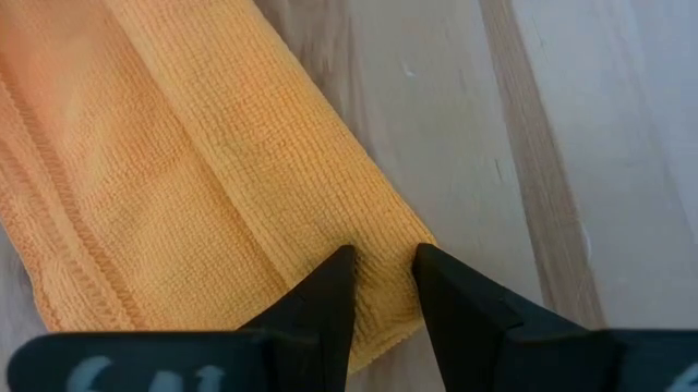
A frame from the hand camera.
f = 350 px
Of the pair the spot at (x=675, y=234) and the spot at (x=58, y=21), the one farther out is the spot at (x=58, y=21).
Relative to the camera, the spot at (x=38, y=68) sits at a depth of 13.0 centimeters.
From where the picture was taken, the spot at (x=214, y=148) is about 11.1 centimeters away.
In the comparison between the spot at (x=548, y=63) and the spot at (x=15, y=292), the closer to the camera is the spot at (x=548, y=63).
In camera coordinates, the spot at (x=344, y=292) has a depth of 7.8 centimeters.
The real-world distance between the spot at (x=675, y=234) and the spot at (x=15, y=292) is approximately 23.0 centimeters.
